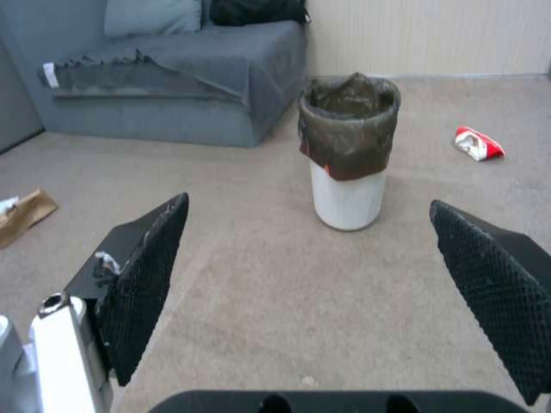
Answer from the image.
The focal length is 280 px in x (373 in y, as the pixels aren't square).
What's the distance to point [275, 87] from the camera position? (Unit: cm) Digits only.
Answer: 108.2
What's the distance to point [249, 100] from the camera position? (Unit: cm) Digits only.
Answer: 106.1
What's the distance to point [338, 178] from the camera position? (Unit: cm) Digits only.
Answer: 70.3
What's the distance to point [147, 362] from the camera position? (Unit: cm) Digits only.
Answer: 57.2
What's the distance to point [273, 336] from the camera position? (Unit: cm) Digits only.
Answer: 58.3
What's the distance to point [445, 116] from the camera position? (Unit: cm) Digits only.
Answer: 117.7
